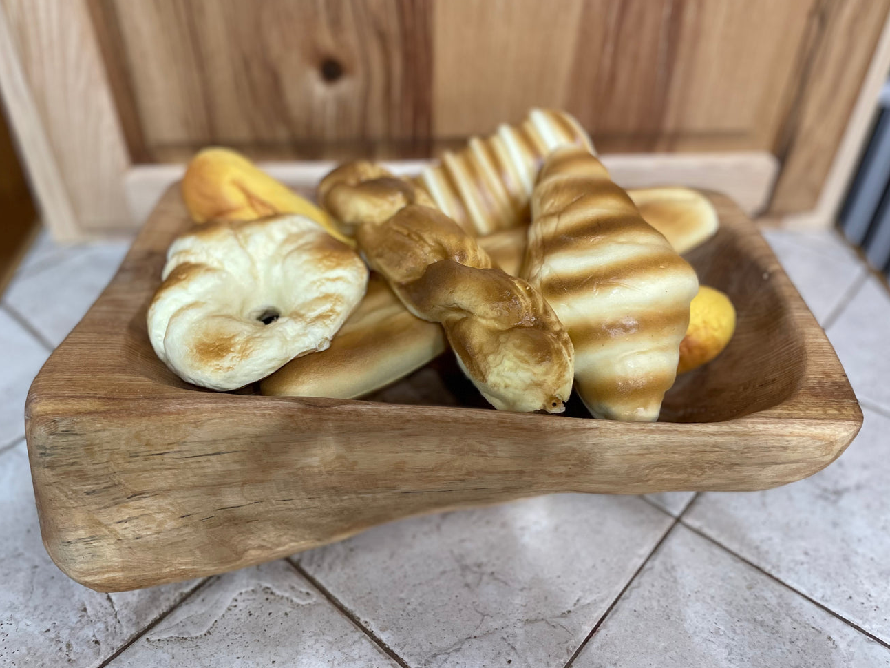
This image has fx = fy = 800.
Q1. What's the biggest dimension of the wooden bowl located at (402, 444)? Don't use digits.
A1. three hundred forty-two millimetres

Q2. Give me the depth of the pale bread roll located at (250, 296). Don't use digits.
A2. three hundred eighty-six millimetres

Q3. Would a 100 millimetres slot accommodate the yellow bread roll located at (608, 285) widthwise? (Y/N)
A3. Y

Q4. Which sits closer to the camera, the wooden bowl located at (402, 444) or the golden bread roll located at (420, 343), in this frame?
A4. the wooden bowl

Q5. How far from the camera would you say the yellow bread roll located at (608, 285) is? Don't use digits.
A5. three hundred fifty-six millimetres

